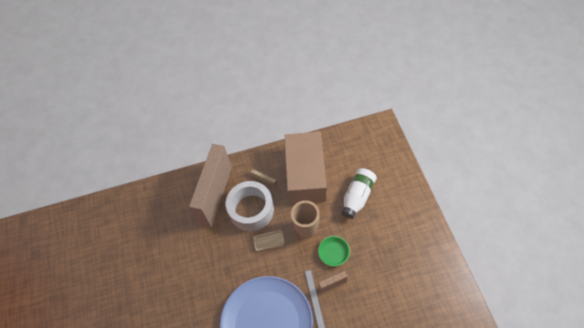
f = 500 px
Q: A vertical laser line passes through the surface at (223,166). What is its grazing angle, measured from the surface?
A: About 0°
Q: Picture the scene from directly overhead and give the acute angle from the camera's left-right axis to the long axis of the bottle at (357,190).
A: About 64°
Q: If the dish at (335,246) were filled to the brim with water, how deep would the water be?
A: About 1.2cm
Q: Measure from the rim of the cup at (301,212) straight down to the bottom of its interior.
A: About 8.8cm
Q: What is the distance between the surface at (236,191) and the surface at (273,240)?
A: About 13.5cm
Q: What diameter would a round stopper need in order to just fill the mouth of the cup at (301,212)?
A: About 4.9cm
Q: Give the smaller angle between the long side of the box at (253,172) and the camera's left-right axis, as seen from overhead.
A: About 28°
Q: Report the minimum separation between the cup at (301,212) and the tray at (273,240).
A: About 3.2cm
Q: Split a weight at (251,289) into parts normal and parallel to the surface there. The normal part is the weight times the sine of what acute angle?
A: About 66°
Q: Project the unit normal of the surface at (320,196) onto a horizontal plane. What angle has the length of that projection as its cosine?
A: About 0°
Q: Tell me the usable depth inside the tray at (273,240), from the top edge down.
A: About 0.8cm
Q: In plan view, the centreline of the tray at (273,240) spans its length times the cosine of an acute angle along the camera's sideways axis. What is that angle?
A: About 13°
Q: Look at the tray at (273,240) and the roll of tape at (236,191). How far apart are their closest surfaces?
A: About 1.6cm
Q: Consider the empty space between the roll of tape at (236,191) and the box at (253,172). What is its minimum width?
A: About 2.6cm
